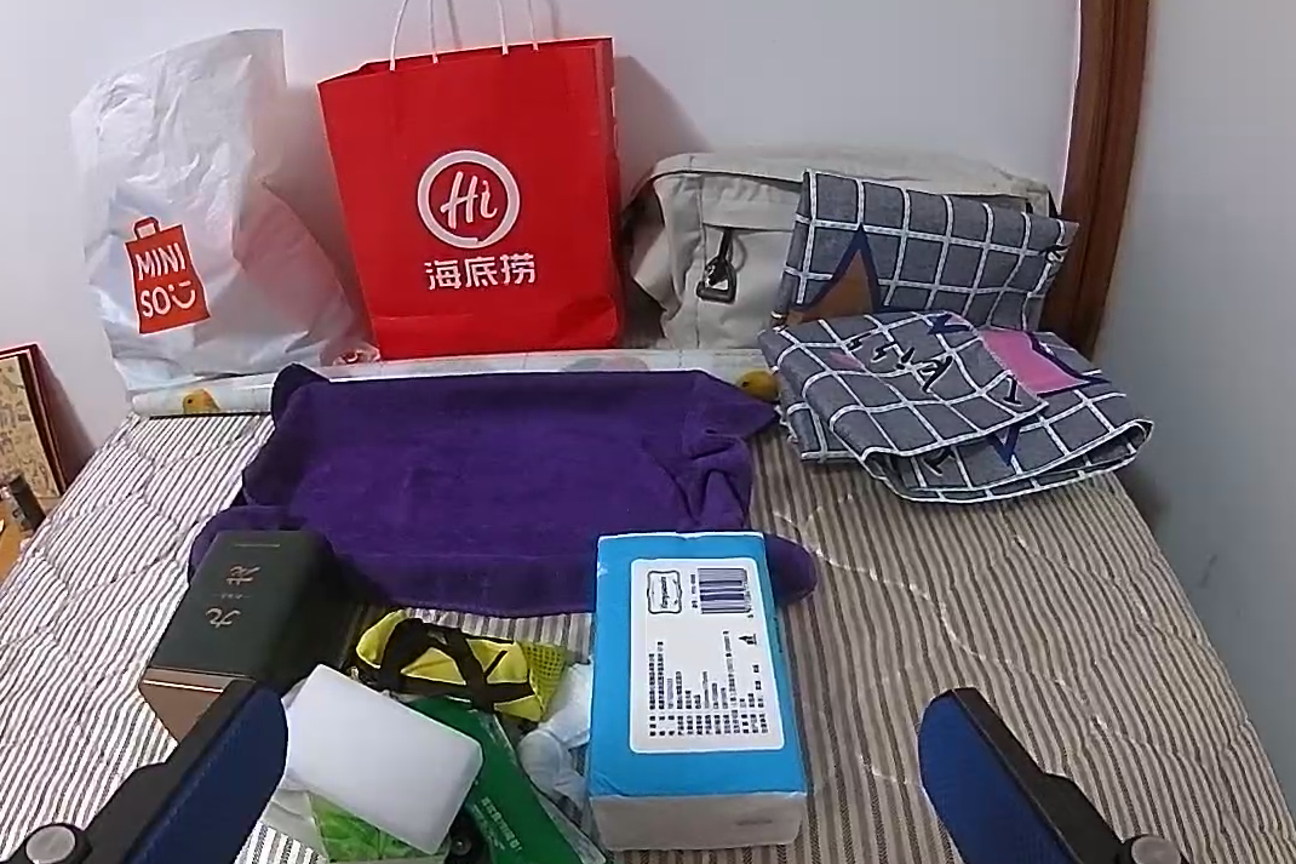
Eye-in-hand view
To move the white sponge to the centre of the picture, should it be slid left or right?
[A] right [B] left
A
Would a person facing the camera need to reach to their left to get the white sponge?
[A] yes [B] no
B
